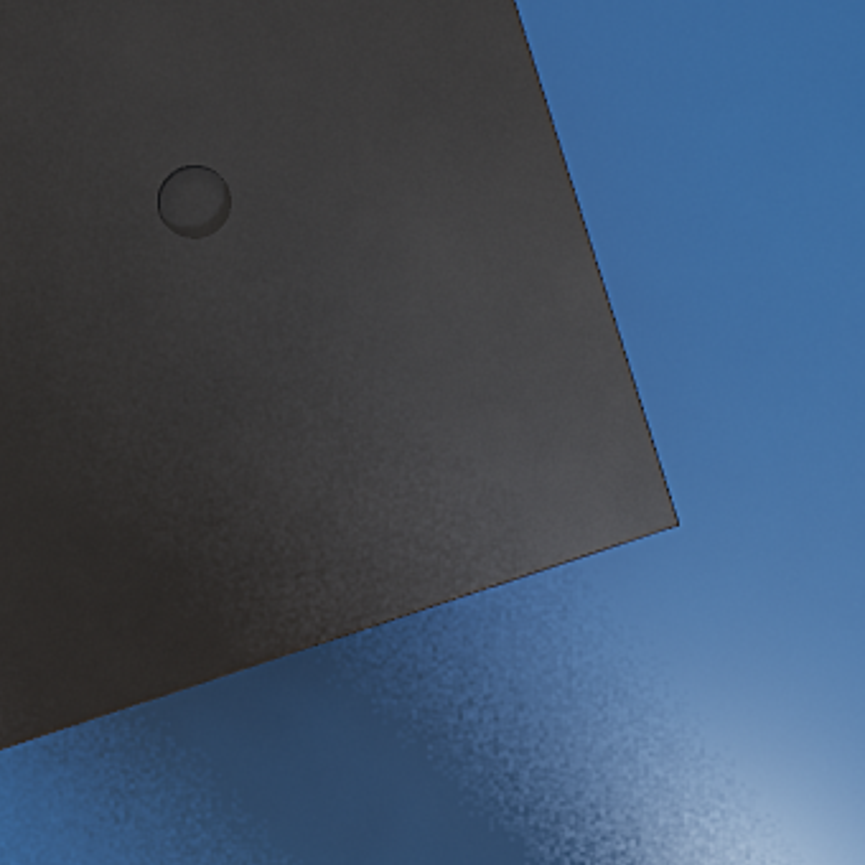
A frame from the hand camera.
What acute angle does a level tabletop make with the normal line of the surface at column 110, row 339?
approximately 90°
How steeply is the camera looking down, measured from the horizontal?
approximately 85°
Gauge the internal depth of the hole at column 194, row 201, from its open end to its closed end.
approximately 0.2 inches
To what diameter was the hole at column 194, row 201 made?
approximately 0.6 inches
